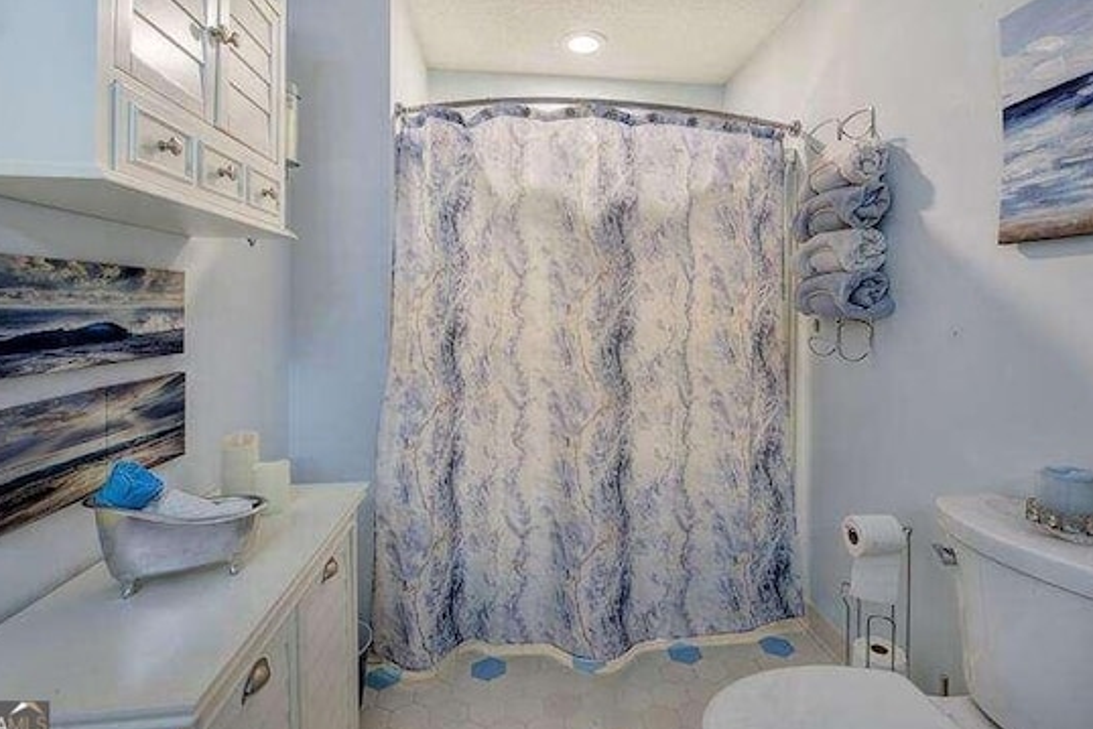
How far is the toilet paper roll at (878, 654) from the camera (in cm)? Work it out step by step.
Endpoints: (851, 647), (906, 657)
True span ≈ 14.0 cm
Span in the image = sqrt((906 - 851)^2 + (657 - 647)^2) = 56 px
Focal length ≈ 560 px
Depth = focal length * true span / span in the image = 560 * 14.0 / 56 = 140.0 cm
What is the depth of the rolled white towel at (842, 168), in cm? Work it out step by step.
Endpoints: (807, 172), (887, 157)
True span ≈ 23.4 cm
Span in the image = sqrt((887 - 807)^2 + (172 - 157)^2) = 81 px
Depth = focal length * true span / span in the image = 560 * 23.4 / 81 = 161.8 cm
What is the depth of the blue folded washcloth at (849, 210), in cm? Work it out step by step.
Endpoints: (795, 218), (890, 202)
True span ≈ 28.1 cm
Span in the image = sqrt((890 - 795)^2 + (218 - 202)^2) = 96 px
Depth = focal length * true span / span in the image = 560 * 28.1 / 96 = 163.9 cm
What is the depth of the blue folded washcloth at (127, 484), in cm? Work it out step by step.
Endpoints: (93, 493), (163, 492)
True span ≈ 11.5 cm
Span in the image = sqrt((163 - 93)^2 + (493 - 492)^2) = 70 px
Depth = focal length * true span / span in the image = 560 * 11.5 / 70 = 92.0 cm
